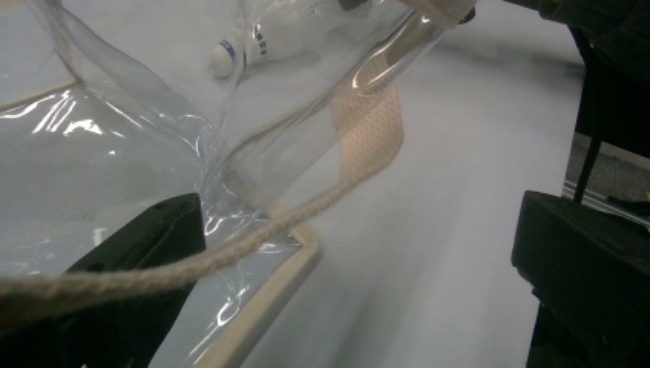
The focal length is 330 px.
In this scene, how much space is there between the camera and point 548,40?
1.366 ft

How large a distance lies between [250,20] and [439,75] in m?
0.209

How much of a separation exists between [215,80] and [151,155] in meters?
0.099

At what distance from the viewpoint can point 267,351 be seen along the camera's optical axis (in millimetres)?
147

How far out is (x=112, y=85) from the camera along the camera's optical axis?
26.1 cm

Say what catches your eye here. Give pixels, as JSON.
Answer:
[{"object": "cream cord handle", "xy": [230, 249]}]

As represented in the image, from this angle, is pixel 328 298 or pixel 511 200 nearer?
pixel 328 298

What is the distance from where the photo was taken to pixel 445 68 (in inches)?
13.37

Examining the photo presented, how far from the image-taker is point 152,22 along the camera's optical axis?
341 millimetres

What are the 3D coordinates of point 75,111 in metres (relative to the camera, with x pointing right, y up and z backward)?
(-0.179, 0.052, -0.237)

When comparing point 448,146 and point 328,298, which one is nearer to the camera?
point 328,298

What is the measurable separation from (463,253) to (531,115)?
0.593ft

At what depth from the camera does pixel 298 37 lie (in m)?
0.350

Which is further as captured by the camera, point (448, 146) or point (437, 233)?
point (448, 146)

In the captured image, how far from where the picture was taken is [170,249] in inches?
2.82

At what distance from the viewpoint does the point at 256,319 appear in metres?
0.147

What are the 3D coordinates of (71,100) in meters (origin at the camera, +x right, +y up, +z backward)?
(-0.187, 0.062, -0.243)

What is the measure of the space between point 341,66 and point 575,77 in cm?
25.8
